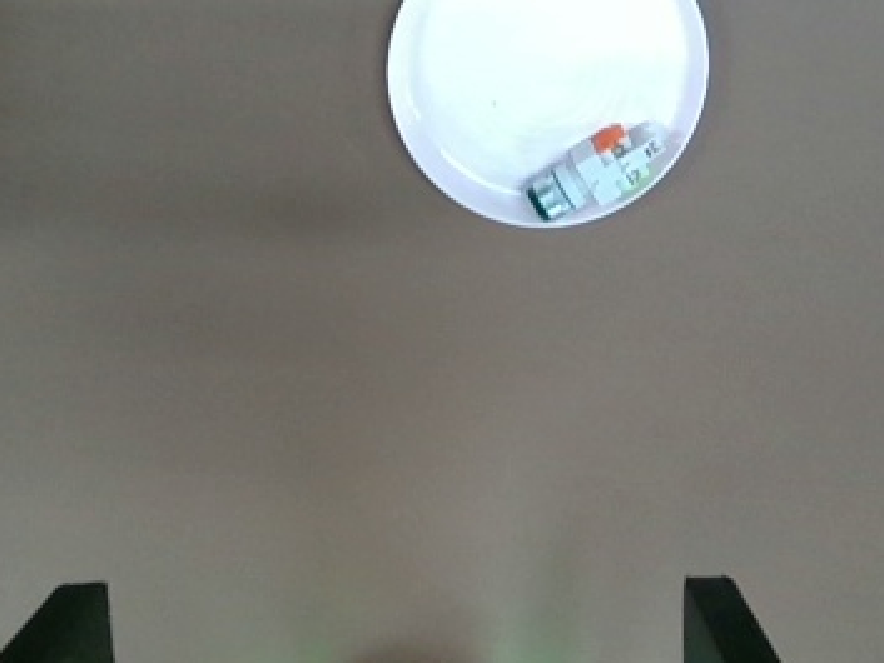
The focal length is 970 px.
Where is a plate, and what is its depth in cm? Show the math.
Position in the image: (519, 23)
Endpoints: (386, 68), (707, 68)
Size in the image = 707 - 386 = 321 px
Actual size ≈ 18.5 cm
Distance from the camera = focal length × actual size / size in the image = 970 × 18.5 / 321 = 55.9 cm
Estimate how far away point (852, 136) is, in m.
0.584
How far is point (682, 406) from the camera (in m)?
0.648
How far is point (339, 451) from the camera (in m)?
0.664
